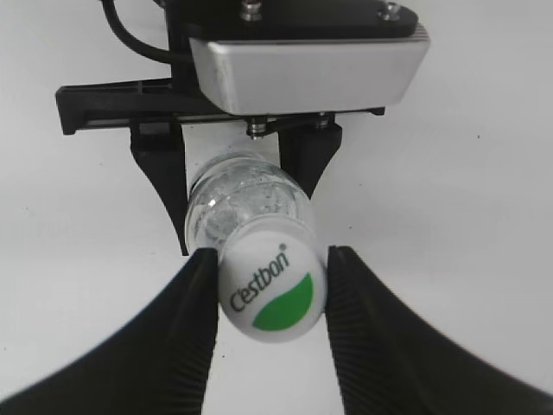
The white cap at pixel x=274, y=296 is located 0.007 m from the end effector's fingertips.
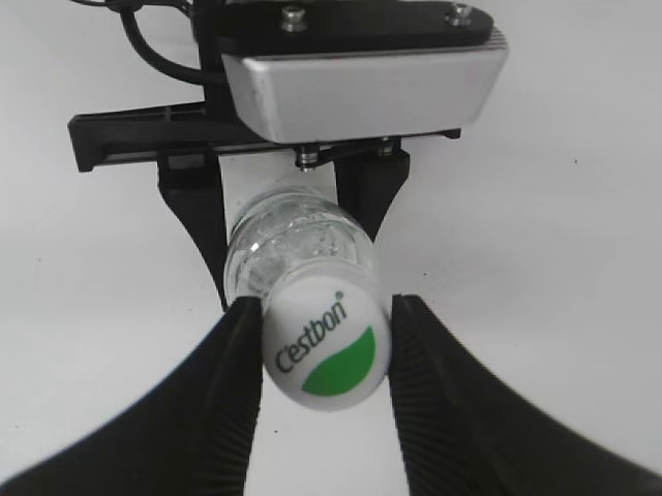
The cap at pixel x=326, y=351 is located 0.006 m from the end effector's fingertips.
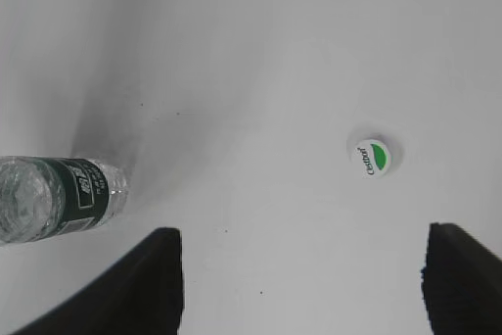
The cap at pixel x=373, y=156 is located 0.265 m from the end effector's fingertips.
